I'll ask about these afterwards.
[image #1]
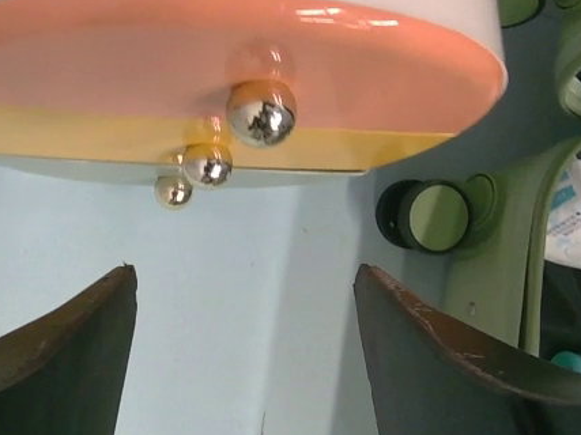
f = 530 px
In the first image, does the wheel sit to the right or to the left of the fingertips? Right
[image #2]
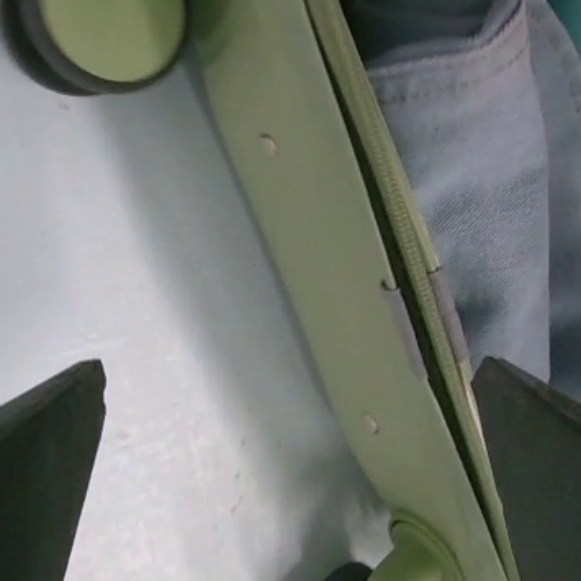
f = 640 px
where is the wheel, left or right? Left
